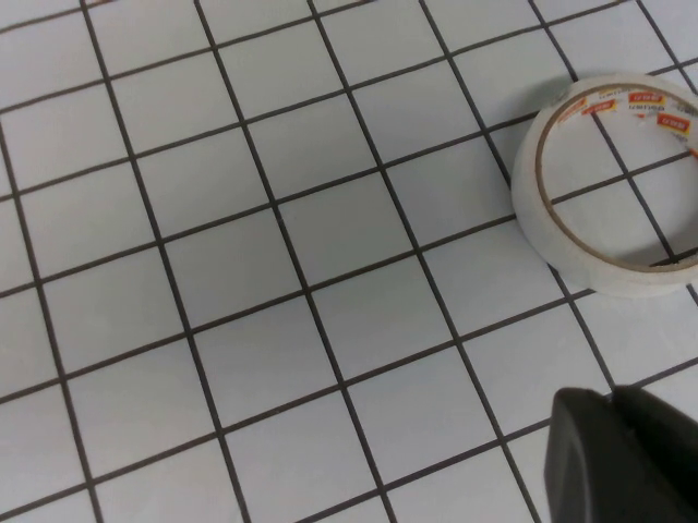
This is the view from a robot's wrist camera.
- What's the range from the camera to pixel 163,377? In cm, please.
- about 26.4 cm
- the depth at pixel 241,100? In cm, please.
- about 30.8 cm
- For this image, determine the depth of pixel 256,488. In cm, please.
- about 25.1 cm
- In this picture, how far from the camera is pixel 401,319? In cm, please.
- about 27.5 cm
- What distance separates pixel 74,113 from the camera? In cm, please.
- about 30.2 cm
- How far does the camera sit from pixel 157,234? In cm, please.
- about 28.4 cm
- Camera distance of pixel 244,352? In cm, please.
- about 26.8 cm
